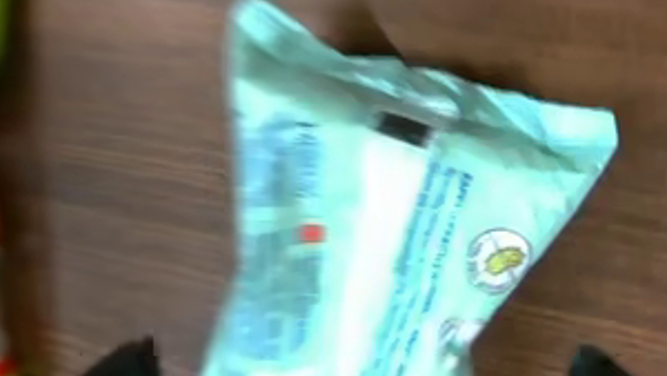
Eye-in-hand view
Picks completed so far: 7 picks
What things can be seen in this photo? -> A pale teal packet with printing on it lies on a brown wood-grain surface, with dark gripper tips at the bottom and bits of red and green at the left edge.
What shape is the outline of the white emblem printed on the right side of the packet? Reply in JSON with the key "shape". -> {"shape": "round"}
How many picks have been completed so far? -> So far, 7 picks have been completed.
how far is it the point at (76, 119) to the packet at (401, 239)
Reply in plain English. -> From the point at (76, 119) to the packet at (401, 239) it is 113 mm.
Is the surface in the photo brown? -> Yes, the surface is brown.
